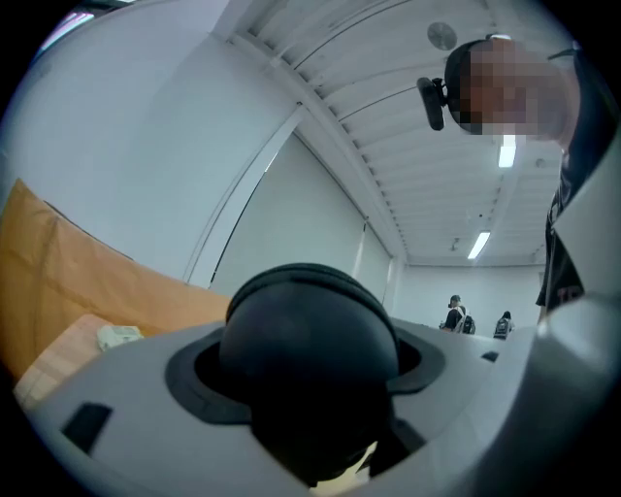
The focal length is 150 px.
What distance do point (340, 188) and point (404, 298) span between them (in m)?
3.247

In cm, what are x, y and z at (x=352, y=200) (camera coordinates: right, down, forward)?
(61.2, -67.8, 207.3)

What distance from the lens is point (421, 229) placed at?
2624mm

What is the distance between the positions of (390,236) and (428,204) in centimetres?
98.2

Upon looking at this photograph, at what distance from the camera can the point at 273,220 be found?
3.485ft

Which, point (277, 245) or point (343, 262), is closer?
point (277, 245)

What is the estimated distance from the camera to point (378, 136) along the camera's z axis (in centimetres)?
137.9

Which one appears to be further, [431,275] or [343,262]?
[431,275]

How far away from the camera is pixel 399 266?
341.5 centimetres

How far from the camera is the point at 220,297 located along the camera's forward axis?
599mm

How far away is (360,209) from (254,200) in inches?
69.41

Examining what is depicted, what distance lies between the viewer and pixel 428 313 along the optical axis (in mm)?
2775

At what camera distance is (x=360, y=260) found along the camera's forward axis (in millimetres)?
2161

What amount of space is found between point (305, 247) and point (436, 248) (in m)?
3.597

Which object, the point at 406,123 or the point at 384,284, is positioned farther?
the point at 384,284

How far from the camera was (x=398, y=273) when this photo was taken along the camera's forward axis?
3312mm

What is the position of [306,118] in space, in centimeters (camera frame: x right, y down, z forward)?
(-5.1, -125.4, 117.4)

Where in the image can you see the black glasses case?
(309,354)
